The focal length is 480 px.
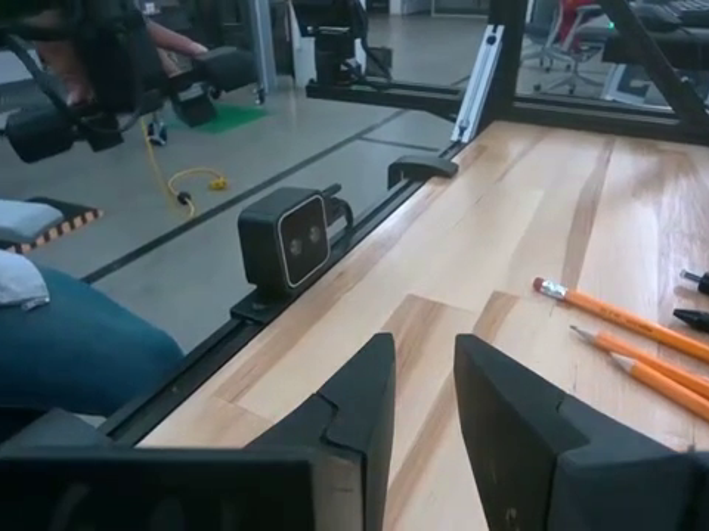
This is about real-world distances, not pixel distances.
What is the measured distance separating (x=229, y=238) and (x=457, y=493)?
6.558ft

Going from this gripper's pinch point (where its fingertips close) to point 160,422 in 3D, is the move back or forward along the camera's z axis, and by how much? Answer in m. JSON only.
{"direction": "forward", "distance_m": 0.097}

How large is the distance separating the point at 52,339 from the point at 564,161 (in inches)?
27.29

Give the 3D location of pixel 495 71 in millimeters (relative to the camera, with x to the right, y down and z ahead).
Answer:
(168, -231, 562)

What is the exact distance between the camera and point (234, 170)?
9.144ft

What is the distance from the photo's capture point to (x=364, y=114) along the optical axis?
148.41 inches

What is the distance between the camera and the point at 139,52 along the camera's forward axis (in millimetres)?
343

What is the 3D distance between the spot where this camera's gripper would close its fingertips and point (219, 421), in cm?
12.8

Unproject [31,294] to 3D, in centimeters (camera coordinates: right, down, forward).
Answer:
(-47.1, 4.2, 72.1)

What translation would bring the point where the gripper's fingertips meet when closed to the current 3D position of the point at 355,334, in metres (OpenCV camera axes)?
(-0.015, 0.017, 0.142)

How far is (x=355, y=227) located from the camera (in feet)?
1.16

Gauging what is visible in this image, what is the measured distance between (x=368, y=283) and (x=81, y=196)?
8.624 ft

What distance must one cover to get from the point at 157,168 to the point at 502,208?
2730 millimetres

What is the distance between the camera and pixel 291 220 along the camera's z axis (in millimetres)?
258

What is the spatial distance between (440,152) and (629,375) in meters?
0.33

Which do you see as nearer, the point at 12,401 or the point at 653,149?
the point at 653,149

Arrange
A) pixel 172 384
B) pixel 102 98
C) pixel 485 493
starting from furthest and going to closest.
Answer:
pixel 102 98
pixel 172 384
pixel 485 493

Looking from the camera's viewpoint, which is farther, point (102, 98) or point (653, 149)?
point (653, 149)

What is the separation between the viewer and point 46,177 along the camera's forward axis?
2.75 m

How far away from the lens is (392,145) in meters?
3.11

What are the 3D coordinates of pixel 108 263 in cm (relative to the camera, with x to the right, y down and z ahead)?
(-96.2, -0.8, 192.7)

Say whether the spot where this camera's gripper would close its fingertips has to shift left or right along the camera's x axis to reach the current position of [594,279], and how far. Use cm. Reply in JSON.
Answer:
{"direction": "right", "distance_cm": 13.3}

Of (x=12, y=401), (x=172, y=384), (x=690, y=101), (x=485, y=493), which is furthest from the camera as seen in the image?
(x=12, y=401)

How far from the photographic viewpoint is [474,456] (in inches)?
3.52

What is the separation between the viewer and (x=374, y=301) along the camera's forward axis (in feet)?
0.90

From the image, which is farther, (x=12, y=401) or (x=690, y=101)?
(x=12, y=401)

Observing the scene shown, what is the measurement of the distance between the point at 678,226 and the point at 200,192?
7.984ft
